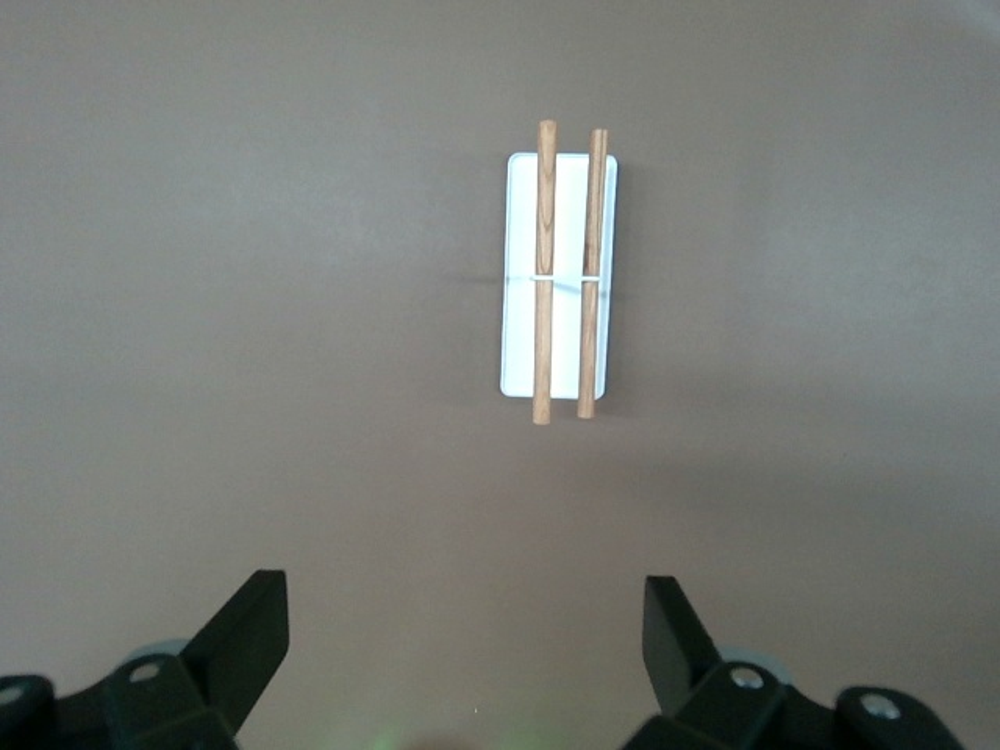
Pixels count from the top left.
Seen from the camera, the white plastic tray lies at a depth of 62 centimetres.
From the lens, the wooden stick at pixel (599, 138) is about 49 centimetres away.
